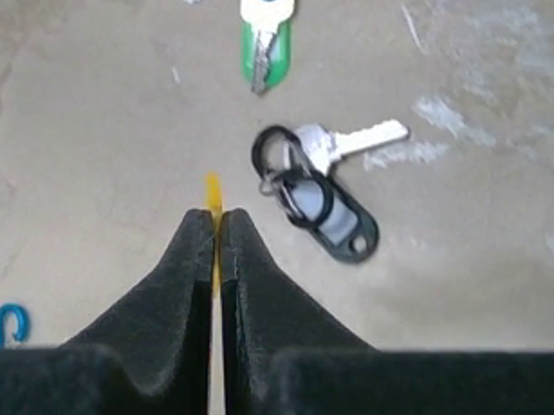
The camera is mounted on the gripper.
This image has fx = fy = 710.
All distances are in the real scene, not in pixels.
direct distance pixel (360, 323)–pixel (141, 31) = 18.0 centimeters
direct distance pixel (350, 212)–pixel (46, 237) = 16.7 centimeters
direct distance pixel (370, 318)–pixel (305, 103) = 9.2 centimeters
